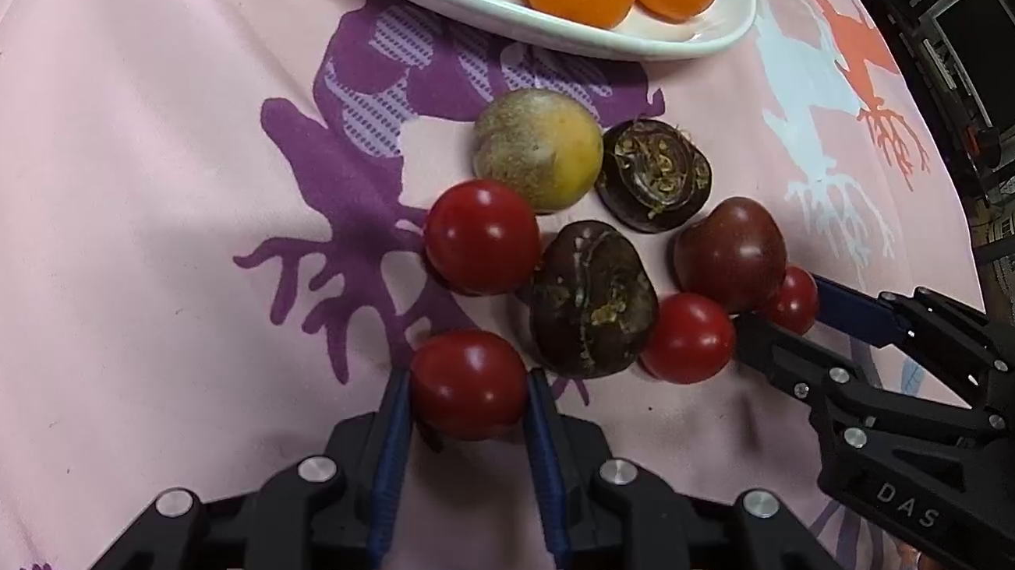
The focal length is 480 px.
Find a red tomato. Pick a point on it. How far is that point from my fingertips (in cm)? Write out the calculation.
Where the fingertips would meet: at (464, 386), depth ≈ 13.1 cm
Red tomato: at (469, 383), depth ≈ 10.8 cm
Forward = object depth - fingertip depth = 10.8 - 13.1 = -2.3 cm
Right of the fingertips ≈ 0.1 cm
Down from the fingertips ≈ -0.7 cm
Distance = √(forward² + right² + down²) = √((-2.3)² + 0.1² + (-0.7)²) = 2.4 cm
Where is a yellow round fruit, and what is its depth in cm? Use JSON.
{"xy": [537, 149], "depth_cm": 13.0}
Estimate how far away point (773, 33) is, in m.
0.234
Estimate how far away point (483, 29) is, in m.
0.157
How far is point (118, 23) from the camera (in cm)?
13.3
